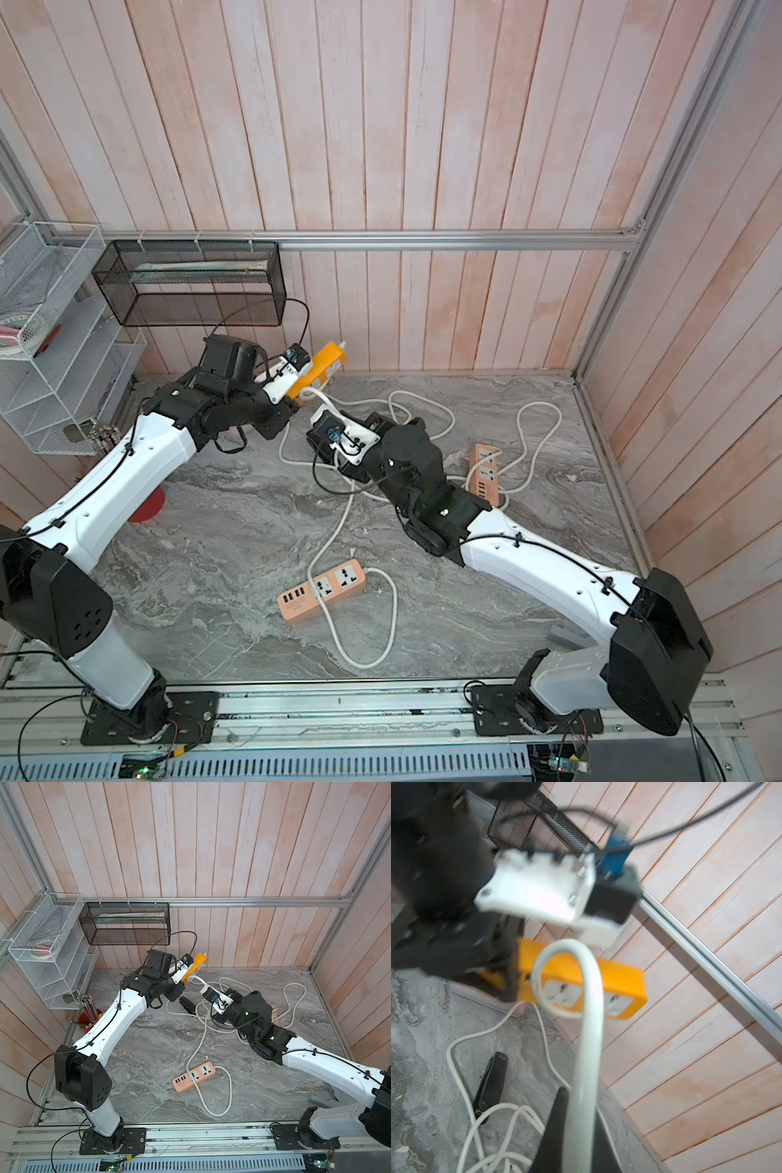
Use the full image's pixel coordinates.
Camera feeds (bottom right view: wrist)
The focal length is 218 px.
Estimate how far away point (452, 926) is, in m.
0.123
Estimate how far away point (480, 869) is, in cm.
12.2
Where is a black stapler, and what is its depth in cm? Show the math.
Position in the image: (491, 1083)
Endpoints: (480, 1082), (502, 1090)
Apparent span = √((502 − 480)² + (1090 − 1082)²) = 23 px
Physical span ≈ 4.0 cm
Depth = focal length × physical span / apparent span = 218 × 4.0 / 23 = 37.9 cm
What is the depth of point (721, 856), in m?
0.421
